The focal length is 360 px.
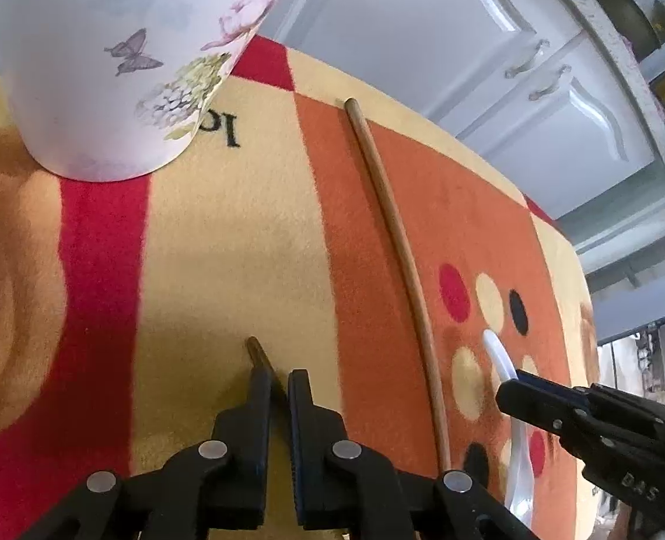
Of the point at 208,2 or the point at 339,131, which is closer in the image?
the point at 208,2

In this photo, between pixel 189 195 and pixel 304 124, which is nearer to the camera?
pixel 189 195

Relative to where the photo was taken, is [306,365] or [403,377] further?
[403,377]

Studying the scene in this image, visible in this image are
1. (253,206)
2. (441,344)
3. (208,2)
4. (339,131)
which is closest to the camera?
(208,2)

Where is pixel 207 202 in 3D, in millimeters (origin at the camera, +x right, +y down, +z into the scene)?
(-53, -30, 145)

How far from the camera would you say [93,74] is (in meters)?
0.071

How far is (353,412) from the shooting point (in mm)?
142

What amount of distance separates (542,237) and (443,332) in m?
0.222

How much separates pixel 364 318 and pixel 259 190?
0.076 meters

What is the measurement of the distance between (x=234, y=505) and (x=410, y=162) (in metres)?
0.228

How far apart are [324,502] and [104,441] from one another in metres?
0.077

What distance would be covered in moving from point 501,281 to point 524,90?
0.482 meters

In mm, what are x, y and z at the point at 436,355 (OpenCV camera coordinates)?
(55, 43, 179)

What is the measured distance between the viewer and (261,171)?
0.547 feet

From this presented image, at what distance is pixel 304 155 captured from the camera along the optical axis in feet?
0.611

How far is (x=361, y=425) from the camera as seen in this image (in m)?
0.141

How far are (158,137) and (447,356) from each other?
0.564 feet

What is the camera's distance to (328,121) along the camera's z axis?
0.689 feet

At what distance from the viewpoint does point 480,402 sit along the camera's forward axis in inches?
7.36

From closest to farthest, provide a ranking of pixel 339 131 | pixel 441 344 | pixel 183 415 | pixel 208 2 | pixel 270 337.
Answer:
pixel 208 2, pixel 183 415, pixel 270 337, pixel 441 344, pixel 339 131

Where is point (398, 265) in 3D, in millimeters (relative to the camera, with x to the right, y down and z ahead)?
(35, -3, 190)

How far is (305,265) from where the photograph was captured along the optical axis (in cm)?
15.8

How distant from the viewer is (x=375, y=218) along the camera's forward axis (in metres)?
0.195
